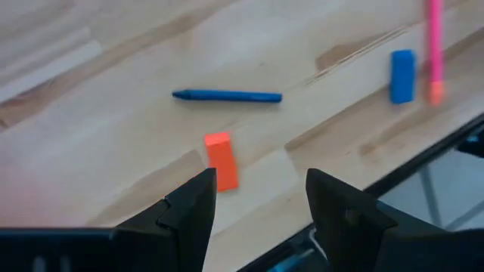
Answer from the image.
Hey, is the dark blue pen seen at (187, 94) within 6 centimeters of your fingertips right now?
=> Nope
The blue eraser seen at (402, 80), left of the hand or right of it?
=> right
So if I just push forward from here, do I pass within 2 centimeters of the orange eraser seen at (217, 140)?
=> Nope
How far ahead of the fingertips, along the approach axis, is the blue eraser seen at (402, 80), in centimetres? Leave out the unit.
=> 14.9
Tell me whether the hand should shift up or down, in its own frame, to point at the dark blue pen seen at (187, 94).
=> up
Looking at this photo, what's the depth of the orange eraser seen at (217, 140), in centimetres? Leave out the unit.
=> 20.6
